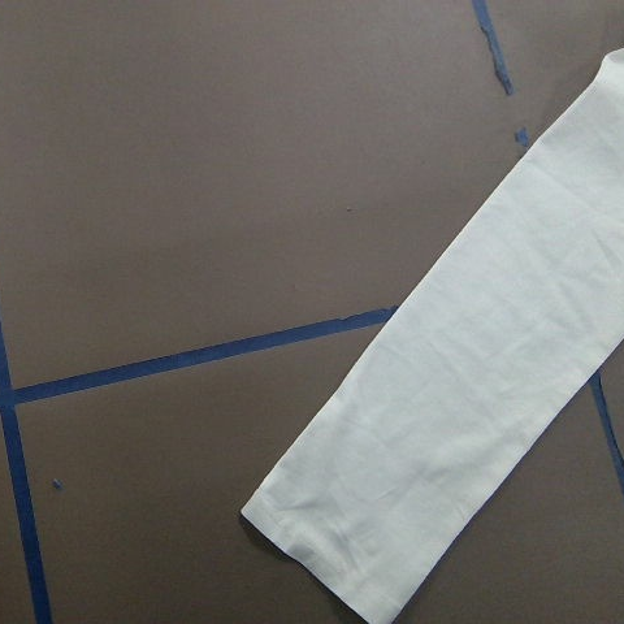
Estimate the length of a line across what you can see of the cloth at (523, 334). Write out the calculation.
Actual size ≈ 13.2 cm
Endpoints: (436, 263), (582, 383)
Size in the image = √((582 − 436)² + (383 − 263)²) = 189 px
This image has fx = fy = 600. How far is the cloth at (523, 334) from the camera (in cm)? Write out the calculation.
Distance from the camera = focal length × actual size / size in the image = 600 × 13.2 / 189 = 41.9 cm
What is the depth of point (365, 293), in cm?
42.6
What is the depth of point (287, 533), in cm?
39.5
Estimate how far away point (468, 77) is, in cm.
45.9
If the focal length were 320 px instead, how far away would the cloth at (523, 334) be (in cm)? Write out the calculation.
Distance from the camera = focal length × actual size / size in the image = 320 × 13.2 / 189 = 22.3 cm
